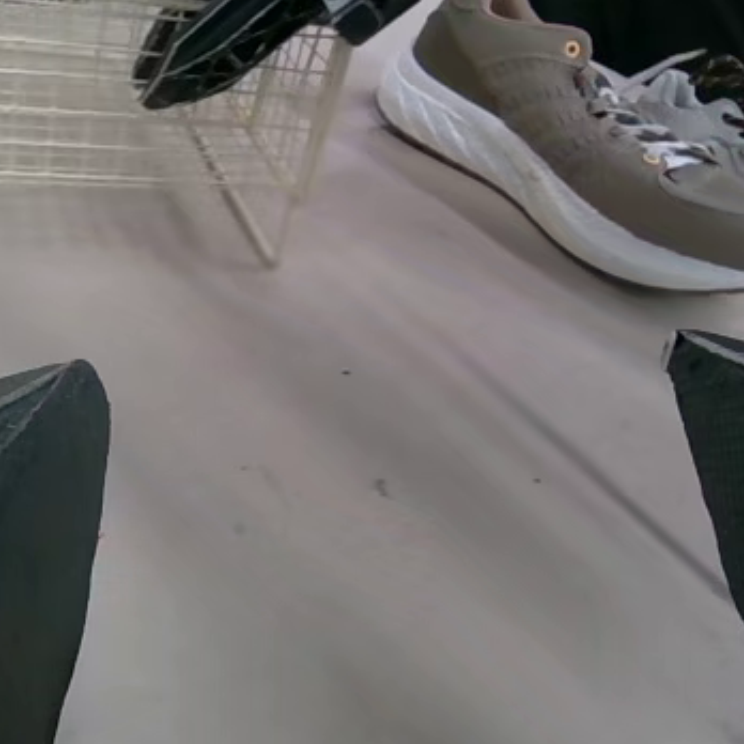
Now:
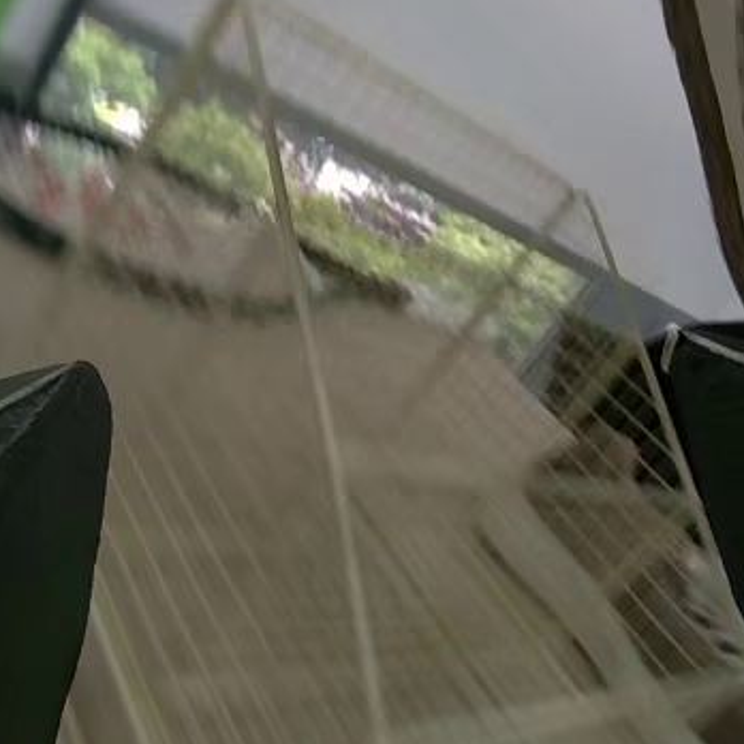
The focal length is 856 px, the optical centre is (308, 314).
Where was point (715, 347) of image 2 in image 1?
on the gripper
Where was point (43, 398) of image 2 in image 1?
on the gripper
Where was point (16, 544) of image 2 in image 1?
on the gripper
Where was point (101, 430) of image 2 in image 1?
on the gripper
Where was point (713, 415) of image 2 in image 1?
on the gripper
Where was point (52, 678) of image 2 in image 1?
on the gripper
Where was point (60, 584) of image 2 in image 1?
on the gripper
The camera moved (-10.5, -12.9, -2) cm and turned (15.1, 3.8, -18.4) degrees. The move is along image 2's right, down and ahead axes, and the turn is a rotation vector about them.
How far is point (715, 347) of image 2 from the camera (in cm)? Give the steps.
Match in image 1: it moves with the camera, so can't triangulate
Depth ≈ 9.5 cm
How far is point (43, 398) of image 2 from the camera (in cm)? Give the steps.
Match in image 1: it moves with the camera, so can't triangulate
Depth ≈ 8.0 cm
